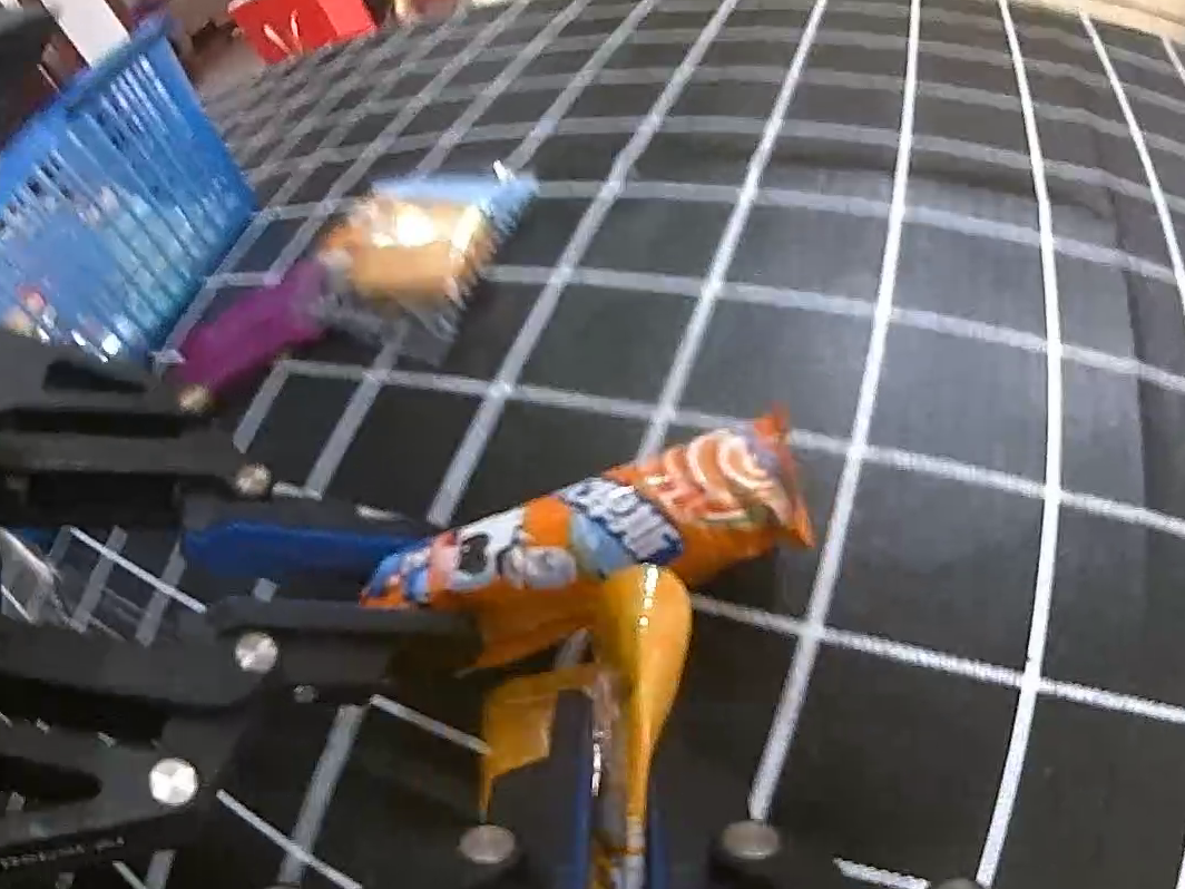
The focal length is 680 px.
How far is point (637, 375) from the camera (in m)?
0.18
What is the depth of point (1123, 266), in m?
0.16
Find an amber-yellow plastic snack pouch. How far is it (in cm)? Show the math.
Position in the image: (713, 502)
Endpoints: (444, 610), (795, 476)
Size in the image = √((795 − 444)² + (610 − 476)²) = 376 px
Physical size ≈ 6.9 cm
Depth = focal length × physical size ÷ size in the image = 680 × 6.9 ÷ 376 = 12.5 cm
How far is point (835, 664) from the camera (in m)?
0.14
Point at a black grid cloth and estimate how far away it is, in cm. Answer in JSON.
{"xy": [1134, 367], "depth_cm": 14.3}
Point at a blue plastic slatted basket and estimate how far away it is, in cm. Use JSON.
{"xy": [119, 195], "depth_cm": 21.5}
